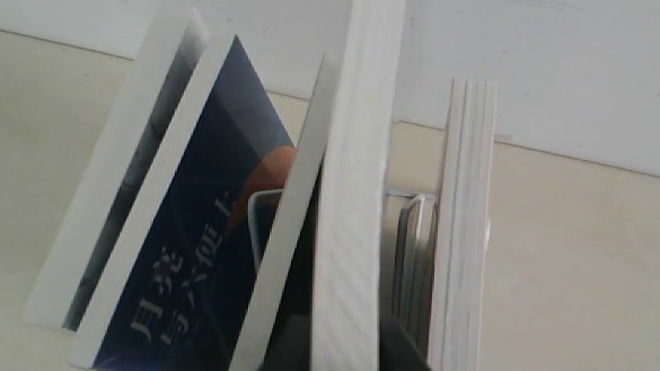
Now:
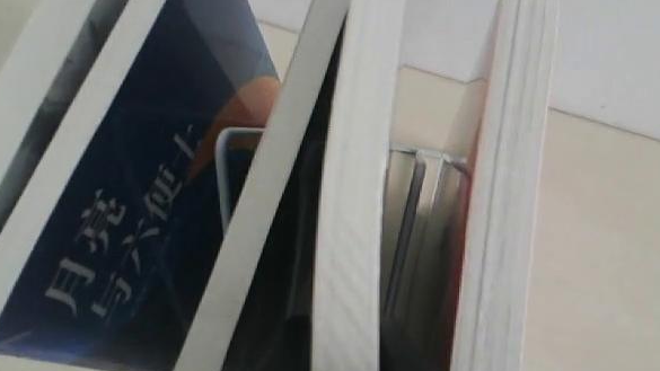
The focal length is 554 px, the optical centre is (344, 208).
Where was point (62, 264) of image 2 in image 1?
[141, 303]
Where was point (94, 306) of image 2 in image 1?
[162, 336]
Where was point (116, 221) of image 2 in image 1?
[176, 270]
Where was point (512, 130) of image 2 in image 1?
[465, 180]
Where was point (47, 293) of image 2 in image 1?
[132, 325]
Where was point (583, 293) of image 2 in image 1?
[578, 312]
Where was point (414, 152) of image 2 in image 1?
[412, 196]
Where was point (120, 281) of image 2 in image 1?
[180, 316]
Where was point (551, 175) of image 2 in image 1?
[540, 208]
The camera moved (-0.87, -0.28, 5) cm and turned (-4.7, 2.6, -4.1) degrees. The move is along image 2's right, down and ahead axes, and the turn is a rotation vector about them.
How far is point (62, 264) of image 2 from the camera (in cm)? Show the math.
In image 1: (141, 303)
Lens distortion: small
Without the rotation = (141, 303) rotated by (4.7, -2.6, 4.1) degrees = (109, 242)
Shift in x = 109 − 62 = 47 px
Pixels from centre = 109 − 344 = -235 px
Depth = (focal length × move right − pixels from centre × move ahead) / shift = (554 × (-0.87) − (-235) × 5) / 47 = (-481.98 − (-1175)) / 47 = 693.02 / 47 = 14.7 cm
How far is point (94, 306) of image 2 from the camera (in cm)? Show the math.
In image 1: (162, 336)
Lens distortion: small
Without the rotation = (162, 336) rotated by (4.7, -2.6, 4.1) degrees = (129, 276)
Shift in x = 129 − 94 = 35 px
Pixels from centre = 129 − 344 = -215 px
Depth = (focal length × move right − pixels from centre × move ahead) / shift = (554 × (-0.87) − (-215) × 5) / 35 = (-481.98 − (-1075)) / 35 = 593.02 / 35 = 16.9 cm
